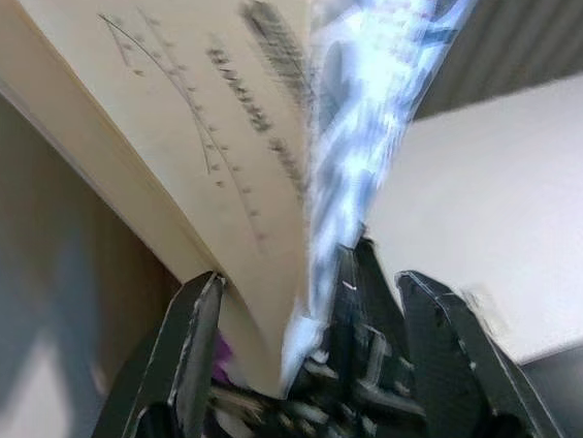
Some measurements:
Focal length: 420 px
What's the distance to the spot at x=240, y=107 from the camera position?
11.8 cm
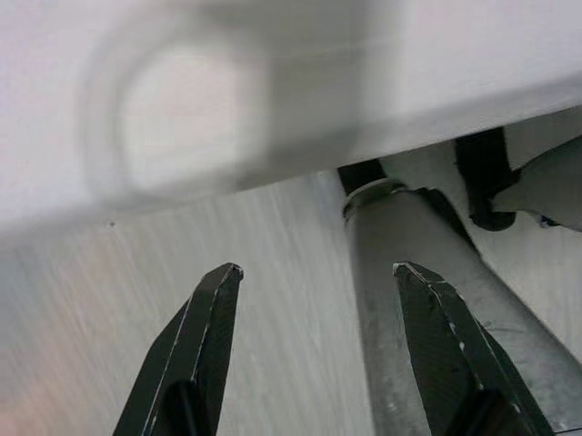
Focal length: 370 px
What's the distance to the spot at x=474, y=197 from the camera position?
58.0 cm
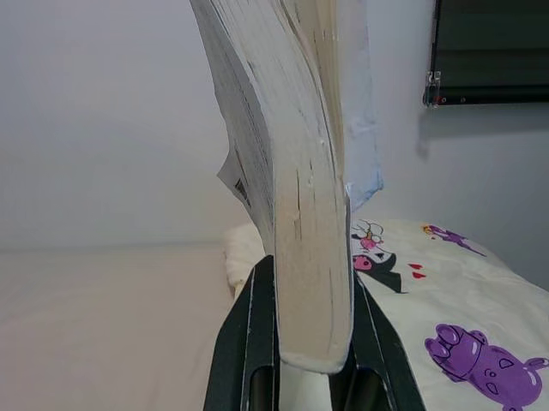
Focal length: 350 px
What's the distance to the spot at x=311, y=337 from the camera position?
7.1 cm
